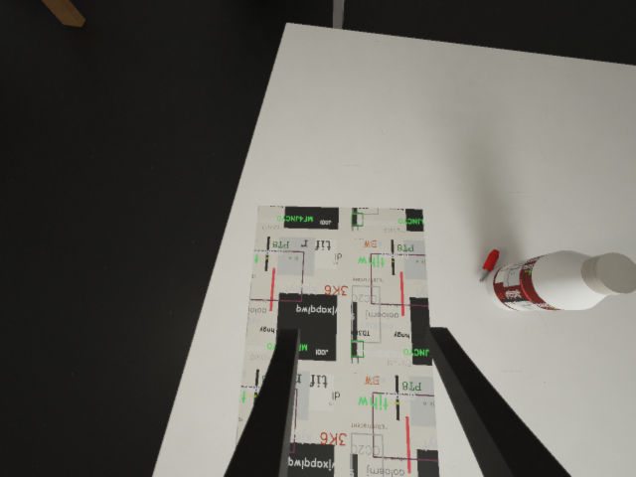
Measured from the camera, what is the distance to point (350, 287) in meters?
0.334

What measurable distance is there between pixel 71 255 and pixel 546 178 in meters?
1.553

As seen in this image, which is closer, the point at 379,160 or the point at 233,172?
the point at 379,160

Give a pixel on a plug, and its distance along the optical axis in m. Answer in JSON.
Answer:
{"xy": [489, 263], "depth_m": 0.326}

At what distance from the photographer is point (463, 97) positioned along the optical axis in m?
0.397

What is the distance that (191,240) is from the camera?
116.9cm

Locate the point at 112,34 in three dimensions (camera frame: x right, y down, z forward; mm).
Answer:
(-1074, -1069, 1474)

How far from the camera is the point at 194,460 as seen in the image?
294mm

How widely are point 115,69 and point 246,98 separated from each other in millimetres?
706

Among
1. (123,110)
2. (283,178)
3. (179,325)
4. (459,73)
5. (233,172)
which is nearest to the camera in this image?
(283,178)

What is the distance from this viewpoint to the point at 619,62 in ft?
4.344

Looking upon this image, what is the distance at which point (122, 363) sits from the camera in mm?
1054

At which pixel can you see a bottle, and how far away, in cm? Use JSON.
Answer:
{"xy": [560, 281], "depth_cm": 23.1}

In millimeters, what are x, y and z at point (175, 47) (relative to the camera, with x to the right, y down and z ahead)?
(-728, -976, 1438)

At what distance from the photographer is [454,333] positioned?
318mm

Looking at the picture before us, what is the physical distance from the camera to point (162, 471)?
293mm

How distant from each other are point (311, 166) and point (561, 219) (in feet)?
1.047

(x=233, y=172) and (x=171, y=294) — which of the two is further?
(x=233, y=172)

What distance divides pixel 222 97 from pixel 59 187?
2.720 feet
